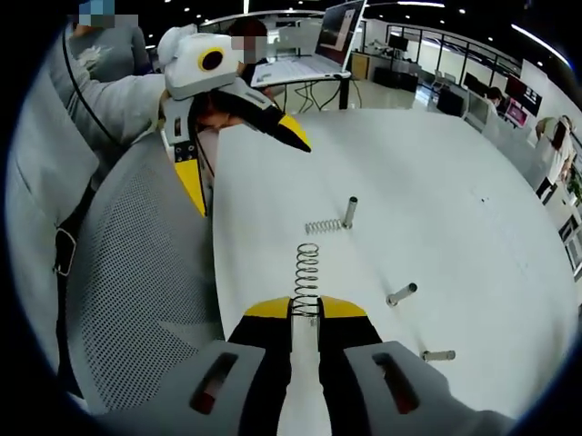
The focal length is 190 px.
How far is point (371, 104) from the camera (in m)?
2.676
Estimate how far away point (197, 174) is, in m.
0.147
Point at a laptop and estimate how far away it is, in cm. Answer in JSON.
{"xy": [332, 54], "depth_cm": 42.4}
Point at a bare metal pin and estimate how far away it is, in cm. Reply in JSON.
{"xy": [425, 354], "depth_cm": 15.5}
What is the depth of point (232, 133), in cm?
49.9
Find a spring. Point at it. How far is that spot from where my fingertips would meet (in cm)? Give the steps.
Where the fingertips would meet: at (303, 303), depth ≈ 12.5 cm
Spring: at (326, 226), depth ≈ 28.7 cm
Forward = object depth - fingertip depth = 28.7 - 12.5 = 16.2 cm
Right of the fingertips ≈ 3.9 cm
Down from the fingertips ≈ -4.5 cm
Distance = sqrt(forward^2 + right^2 + down^2) = sqrt(16.2^2 + 3.9^2 + (-4.5)^2) = 17.3 cm
